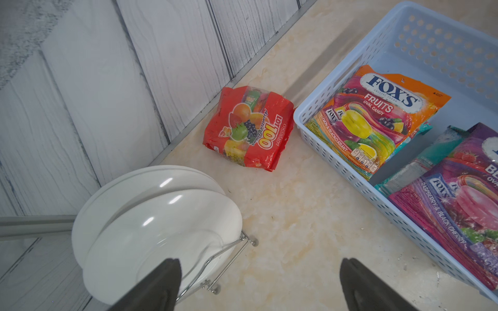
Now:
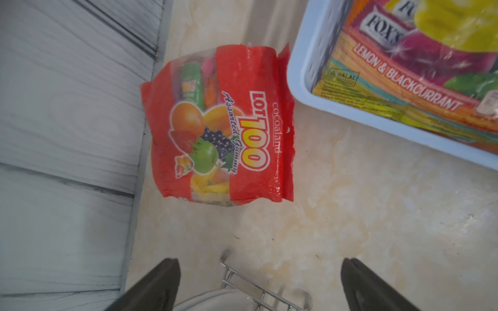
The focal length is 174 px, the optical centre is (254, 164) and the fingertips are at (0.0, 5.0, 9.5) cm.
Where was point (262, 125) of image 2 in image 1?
[275, 131]
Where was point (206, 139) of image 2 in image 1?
[245, 125]
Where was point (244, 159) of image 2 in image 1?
[260, 142]
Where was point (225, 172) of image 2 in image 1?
[247, 144]
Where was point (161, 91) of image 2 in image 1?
[236, 95]
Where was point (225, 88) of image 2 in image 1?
[267, 108]
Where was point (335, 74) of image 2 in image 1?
[312, 123]
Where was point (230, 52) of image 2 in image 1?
[275, 96]
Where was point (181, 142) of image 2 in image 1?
[232, 120]
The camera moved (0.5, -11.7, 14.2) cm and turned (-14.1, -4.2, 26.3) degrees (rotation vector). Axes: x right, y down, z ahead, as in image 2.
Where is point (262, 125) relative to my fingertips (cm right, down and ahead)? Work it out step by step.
Same point in image 1: (275, 131)
Lens distortion: small
Corrected for the turn = (275, 131) rotated by (14.1, 4.2, -26.3) degrees = (261, 75)
Shift in y = 75 - 125 = -50 px
Pixels from centre = 75 - 164 = -89 px
Depth = (focal length * move down - pixels from centre * move ahead) / shift = (174 * (-11.7) - (-89) * 14.2) / (-50) = (-2035.8 - (-1263.8)) / (-50) = -772 / (-50) = 15.4 cm
Right of the camera ~ 0.7 cm
Down from the camera ~ -3.3 cm
From the fingertips = (right, down, depth) - fingertips = (0.7, -3.3, 15.4) - (0.0, 5.0, 9.5) = (0.7, -8.3, 5.9) cm
Between the fingers? no
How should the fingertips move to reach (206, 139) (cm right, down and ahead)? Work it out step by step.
Same point in image 1: (245, 125)
Lens distortion: small
Corrected for the turn = (245, 125) rotated by (14.1, 4.2, -26.3) degrees = (229, 84)
Shift in y = 84 - 139 = -55 px
Pixels from centre = 84 - 164 = -80 px
Depth = (focal length * move down - pixels from centre * move ahead) / shift = (174 * (-11.7) - (-80) * 14.2) / (-55) = (-2035.8 - (-1136)) / (-55) = -899.8 / (-55) = 16.4 cm
Right of the camera ~ -4.6 cm
Down from the camera ~ -2.2 cm
From the fingertips = (right, down, depth) - fingertips = (-4.6, -2.2, 16.4) - (0.0, 5.0, 9.5) = (-4.6, -7.2, 6.9) cm
Between the fingers? no
